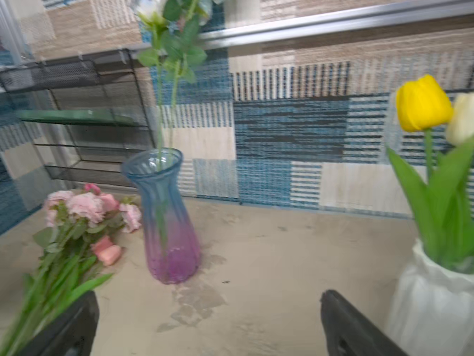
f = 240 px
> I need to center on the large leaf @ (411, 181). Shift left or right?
right
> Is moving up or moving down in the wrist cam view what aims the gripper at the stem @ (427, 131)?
up
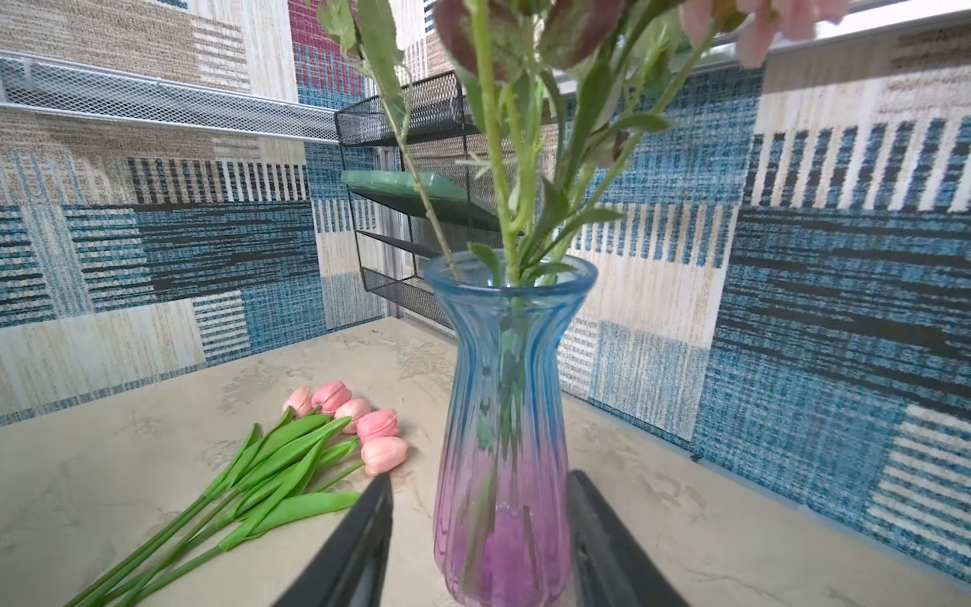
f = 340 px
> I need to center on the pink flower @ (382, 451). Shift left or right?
left
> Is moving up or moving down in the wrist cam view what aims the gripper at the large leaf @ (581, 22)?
up
